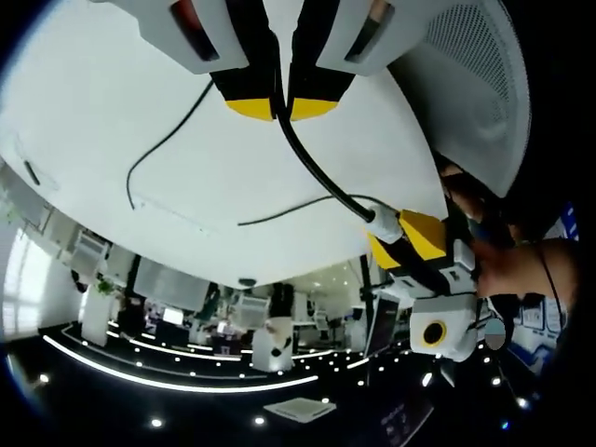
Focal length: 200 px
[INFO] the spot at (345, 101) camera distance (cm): 24.4
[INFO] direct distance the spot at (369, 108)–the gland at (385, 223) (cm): 22.3
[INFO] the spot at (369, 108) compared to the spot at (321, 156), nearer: spot at (369, 108)
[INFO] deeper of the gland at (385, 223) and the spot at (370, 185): spot at (370, 185)
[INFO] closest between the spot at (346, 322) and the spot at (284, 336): spot at (284, 336)
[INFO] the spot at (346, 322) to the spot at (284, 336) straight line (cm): 300.9
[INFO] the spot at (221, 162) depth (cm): 34.8
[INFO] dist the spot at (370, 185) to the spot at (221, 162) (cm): 30.6
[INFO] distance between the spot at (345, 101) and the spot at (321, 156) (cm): 11.4
